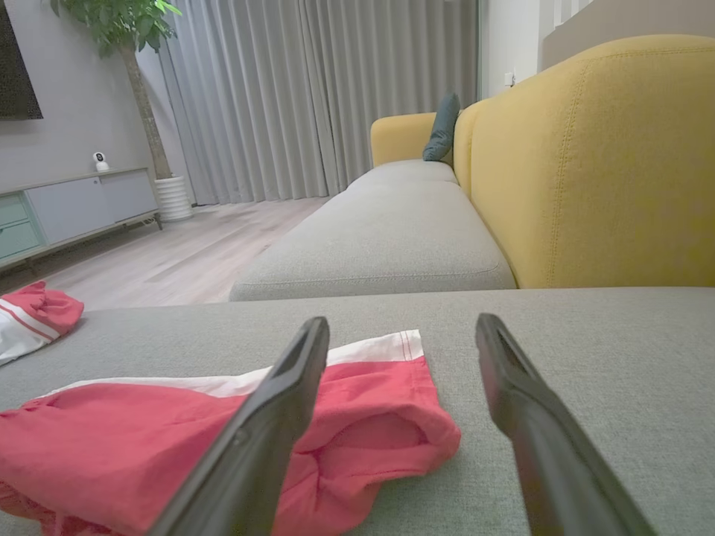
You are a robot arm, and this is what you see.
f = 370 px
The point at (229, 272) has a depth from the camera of 193cm.
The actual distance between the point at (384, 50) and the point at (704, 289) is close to 372cm.
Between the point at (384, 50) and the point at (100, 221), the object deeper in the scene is the point at (384, 50).
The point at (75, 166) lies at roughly 292cm from the camera.
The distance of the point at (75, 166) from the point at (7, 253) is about 109cm.
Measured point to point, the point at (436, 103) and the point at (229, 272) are 270cm apart.
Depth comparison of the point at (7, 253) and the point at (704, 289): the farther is the point at (7, 253).
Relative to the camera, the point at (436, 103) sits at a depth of 359cm.
